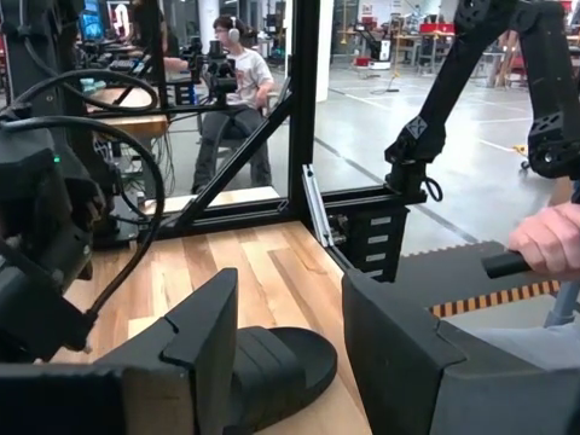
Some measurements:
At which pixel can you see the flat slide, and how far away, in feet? (276, 367), 1.2 feet
